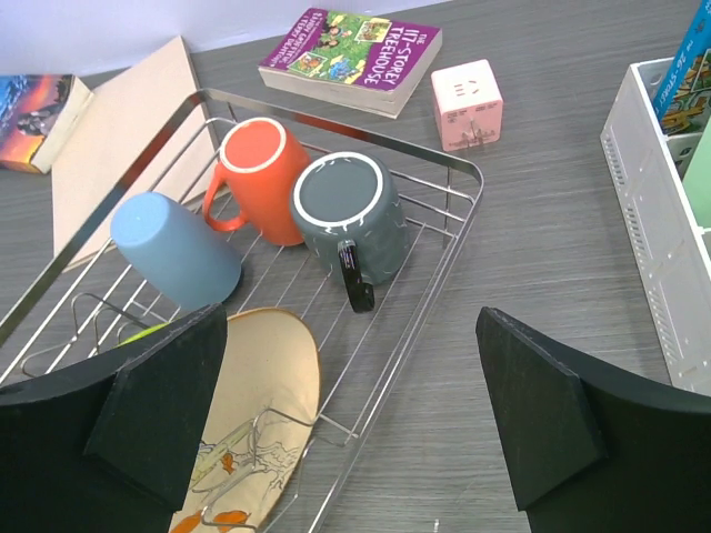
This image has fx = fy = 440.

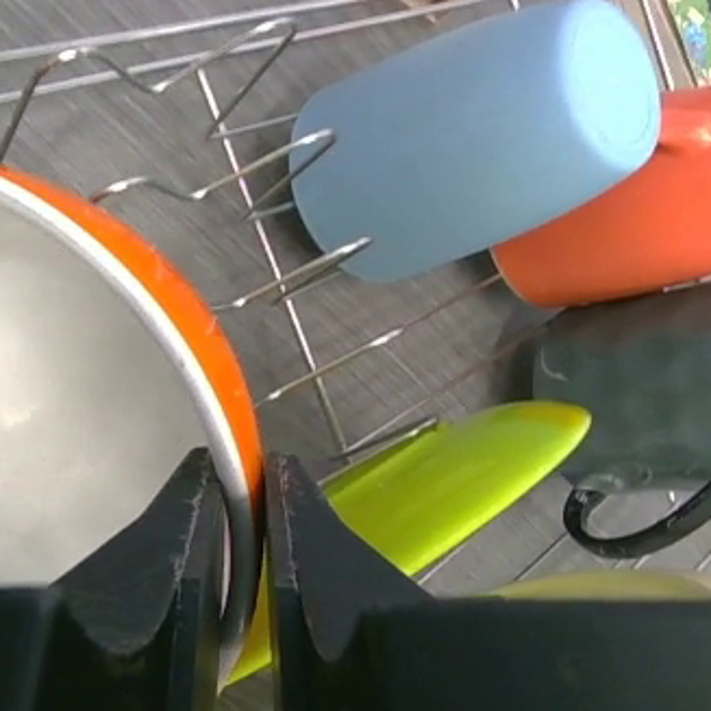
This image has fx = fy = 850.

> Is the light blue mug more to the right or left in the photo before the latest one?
left
